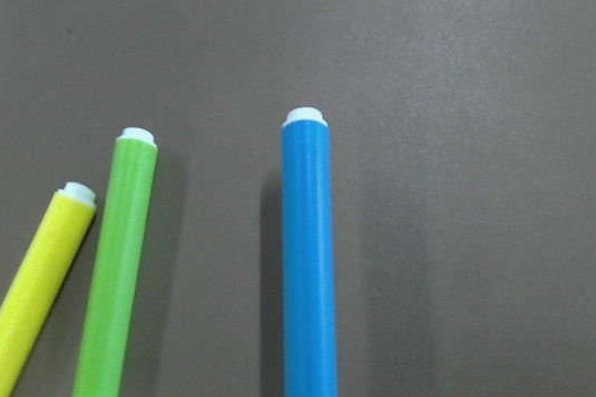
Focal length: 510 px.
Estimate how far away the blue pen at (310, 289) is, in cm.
14.6
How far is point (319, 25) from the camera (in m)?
0.209
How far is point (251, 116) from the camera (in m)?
0.201
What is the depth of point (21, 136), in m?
0.205
